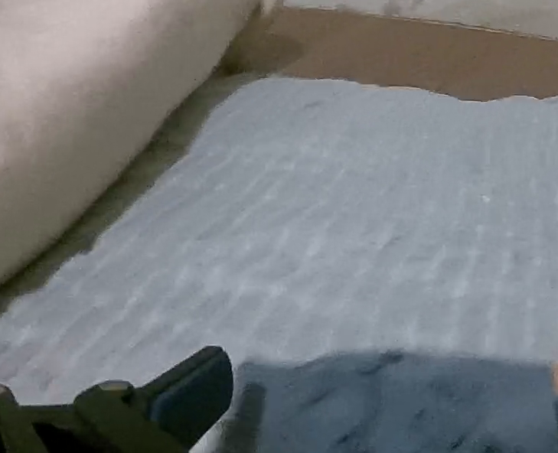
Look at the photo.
**Work out how far the spot at pixel (x=258, y=11) is from the camera's viewpoint.**
30.2 inches

**How much farther than the spot at pixel (x=211, y=41) is the spot at pixel (x=400, y=11) from the camera?**
31.1 inches

**So is the spot at pixel (x=474, y=209) further from the camera than 7 inches, would you say? Write 1 for yes and 0 for no.**
1

**Where along the depth axis is the spot at pixel (x=203, y=196), counting from the camera?**
15.7 inches

